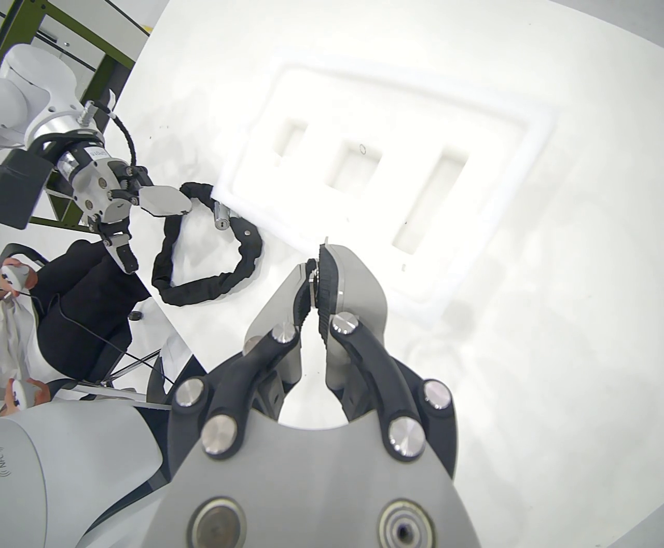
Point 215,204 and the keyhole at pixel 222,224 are 3.3 centimeters apart.
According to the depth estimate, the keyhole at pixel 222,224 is 32.8 centimeters from the camera.
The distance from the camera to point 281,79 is 28.7 centimeters.
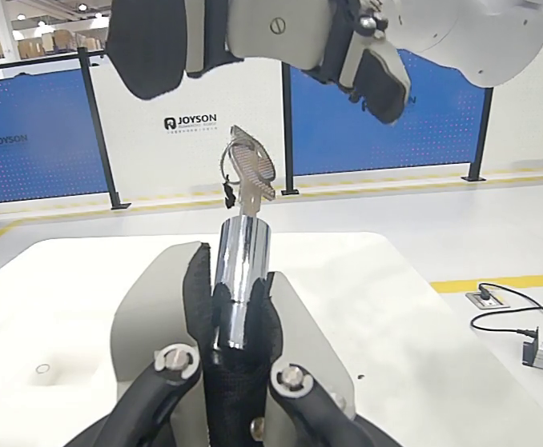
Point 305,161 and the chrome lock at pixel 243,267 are 308.3 centimeters apart.
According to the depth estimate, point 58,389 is 24.8 centimeters from the camera.
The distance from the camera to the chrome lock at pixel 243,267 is 12.5 centimeters.
